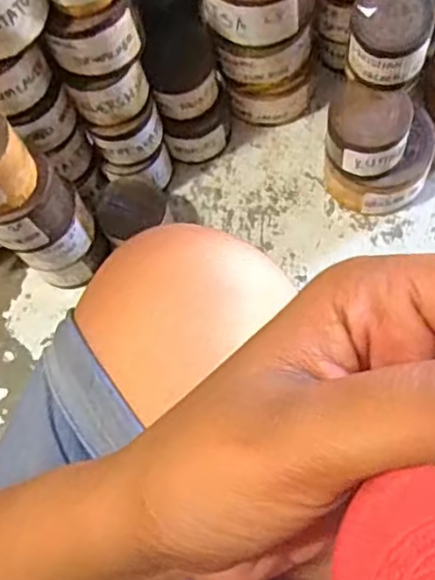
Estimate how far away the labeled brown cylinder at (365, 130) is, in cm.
54.7
